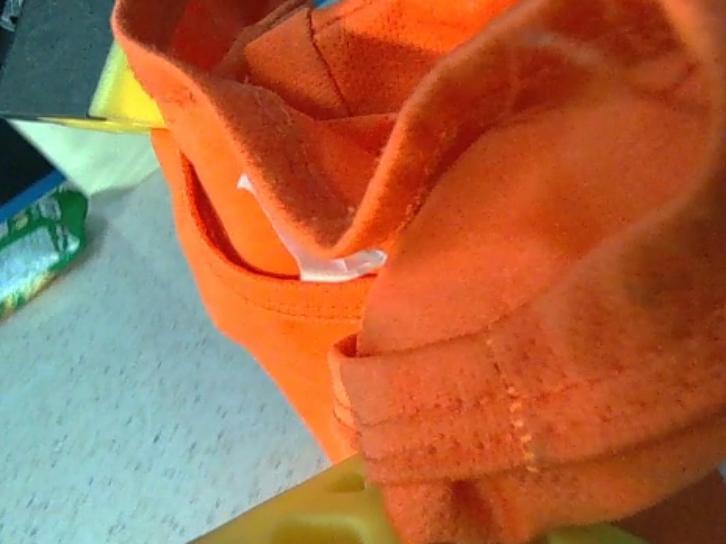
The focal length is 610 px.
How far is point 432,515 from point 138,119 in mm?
150

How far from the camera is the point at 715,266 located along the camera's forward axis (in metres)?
0.060

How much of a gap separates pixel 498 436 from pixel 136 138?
52.2 cm

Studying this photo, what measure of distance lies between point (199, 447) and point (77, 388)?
120mm

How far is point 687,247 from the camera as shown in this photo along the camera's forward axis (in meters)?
0.060

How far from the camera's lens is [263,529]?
7.0cm

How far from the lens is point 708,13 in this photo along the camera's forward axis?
0.061 m

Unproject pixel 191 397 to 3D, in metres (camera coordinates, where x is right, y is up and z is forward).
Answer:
(-0.093, -0.069, 0.343)

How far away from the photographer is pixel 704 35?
0.201ft

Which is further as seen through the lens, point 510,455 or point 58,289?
point 58,289

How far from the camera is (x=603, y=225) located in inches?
2.62

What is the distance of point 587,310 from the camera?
61mm

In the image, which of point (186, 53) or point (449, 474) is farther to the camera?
point (186, 53)

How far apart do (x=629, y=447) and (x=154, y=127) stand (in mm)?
160

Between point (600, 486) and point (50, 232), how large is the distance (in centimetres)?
52.7

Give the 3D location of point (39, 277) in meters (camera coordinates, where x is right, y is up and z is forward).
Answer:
(-0.245, -0.004, 0.479)

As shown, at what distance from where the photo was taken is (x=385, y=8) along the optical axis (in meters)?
0.099

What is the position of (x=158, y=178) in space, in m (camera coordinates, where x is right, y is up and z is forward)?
(-0.174, 0.080, 0.535)

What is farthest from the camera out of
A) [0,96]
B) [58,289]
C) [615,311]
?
[58,289]

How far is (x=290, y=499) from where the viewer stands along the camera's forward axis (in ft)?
0.251

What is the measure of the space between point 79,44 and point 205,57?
3.02 inches

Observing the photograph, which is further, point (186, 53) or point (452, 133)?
point (186, 53)

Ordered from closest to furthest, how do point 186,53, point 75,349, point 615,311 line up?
point 615,311, point 186,53, point 75,349
